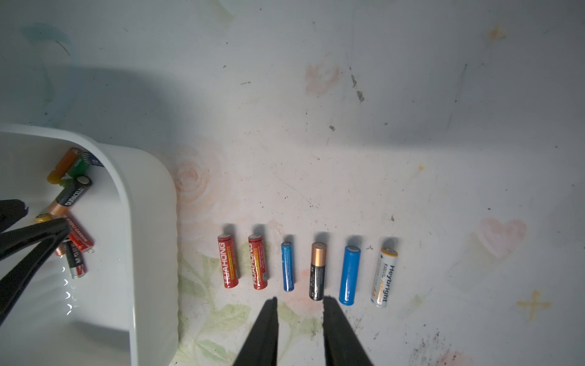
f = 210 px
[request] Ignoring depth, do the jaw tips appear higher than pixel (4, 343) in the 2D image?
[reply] yes
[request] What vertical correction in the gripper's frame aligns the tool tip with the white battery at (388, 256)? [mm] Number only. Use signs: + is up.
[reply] -39
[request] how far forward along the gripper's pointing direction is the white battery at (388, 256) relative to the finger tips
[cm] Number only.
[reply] 7.1
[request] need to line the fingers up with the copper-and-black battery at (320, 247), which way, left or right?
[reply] right
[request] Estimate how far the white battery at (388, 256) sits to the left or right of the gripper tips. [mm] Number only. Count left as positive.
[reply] -81
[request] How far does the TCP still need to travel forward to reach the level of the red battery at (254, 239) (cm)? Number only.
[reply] 8.5
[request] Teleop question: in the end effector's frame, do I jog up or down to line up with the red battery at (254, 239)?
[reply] down
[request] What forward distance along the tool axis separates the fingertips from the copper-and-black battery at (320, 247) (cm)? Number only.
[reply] 8.0
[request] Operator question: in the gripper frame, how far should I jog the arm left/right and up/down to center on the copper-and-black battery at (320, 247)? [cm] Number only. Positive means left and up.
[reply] -2.3, -3.8
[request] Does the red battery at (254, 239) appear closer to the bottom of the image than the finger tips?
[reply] no
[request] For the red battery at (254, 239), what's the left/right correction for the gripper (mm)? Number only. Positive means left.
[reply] 36
